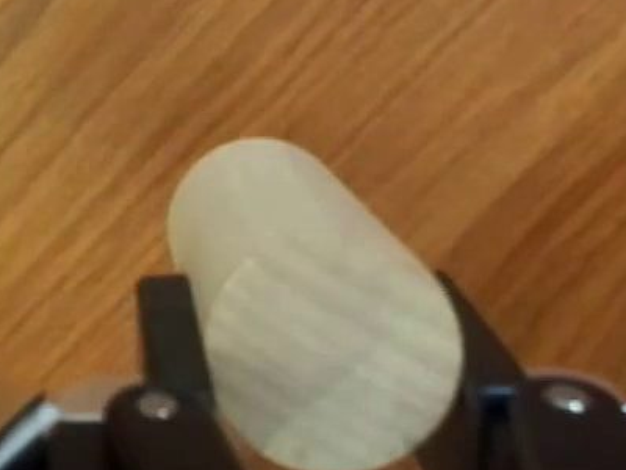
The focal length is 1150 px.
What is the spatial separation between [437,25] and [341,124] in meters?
0.025

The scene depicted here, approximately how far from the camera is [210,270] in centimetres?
15.9

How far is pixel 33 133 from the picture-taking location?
218 mm

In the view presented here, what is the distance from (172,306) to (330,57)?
0.079m

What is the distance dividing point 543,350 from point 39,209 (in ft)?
0.336

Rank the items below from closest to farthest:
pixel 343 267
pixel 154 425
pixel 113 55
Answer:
pixel 154 425 → pixel 343 267 → pixel 113 55

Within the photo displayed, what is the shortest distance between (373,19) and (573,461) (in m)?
0.116

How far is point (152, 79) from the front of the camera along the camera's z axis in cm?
21.7

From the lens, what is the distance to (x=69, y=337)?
228mm

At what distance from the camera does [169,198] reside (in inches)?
8.77

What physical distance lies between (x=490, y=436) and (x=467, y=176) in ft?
0.298

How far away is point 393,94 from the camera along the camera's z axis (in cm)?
22.1

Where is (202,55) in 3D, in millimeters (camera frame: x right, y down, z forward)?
(-21, -34, 217)

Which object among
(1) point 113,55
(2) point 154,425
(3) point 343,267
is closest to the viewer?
(2) point 154,425

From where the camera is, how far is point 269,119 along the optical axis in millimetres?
220

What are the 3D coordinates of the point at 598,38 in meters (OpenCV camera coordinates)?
(0.051, -0.036, 0.221)

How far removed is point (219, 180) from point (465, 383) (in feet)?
0.186

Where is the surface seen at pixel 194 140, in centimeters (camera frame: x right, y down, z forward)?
(-2.3, -1.8, 22.0)

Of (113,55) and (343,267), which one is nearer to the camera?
(343,267)

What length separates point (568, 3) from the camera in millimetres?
219

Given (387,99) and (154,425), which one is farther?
(387,99)

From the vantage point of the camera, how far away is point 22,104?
21.7cm
